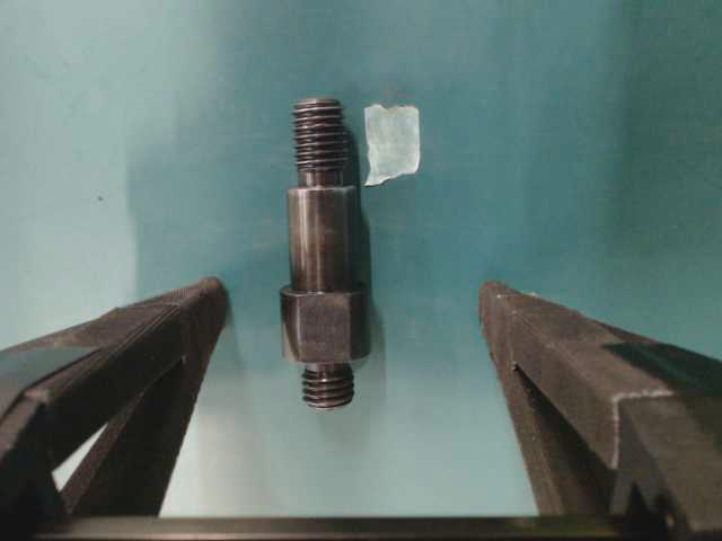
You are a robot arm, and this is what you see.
For this photo, is the shaft at pixel <324, 251> or the spot at pixel <466, 442> closer to the camera? Answer: The shaft at pixel <324, 251>.
For this photo, is the spot at pixel <318, 441> or the spot at pixel <161, 71> closer to the camera? Answer: The spot at pixel <161, 71>.
How much is the distance from the spot at pixel <547, 104> to the shaft at pixel <324, 251>, in millimetres? No need to be exact. Answer: 56mm.
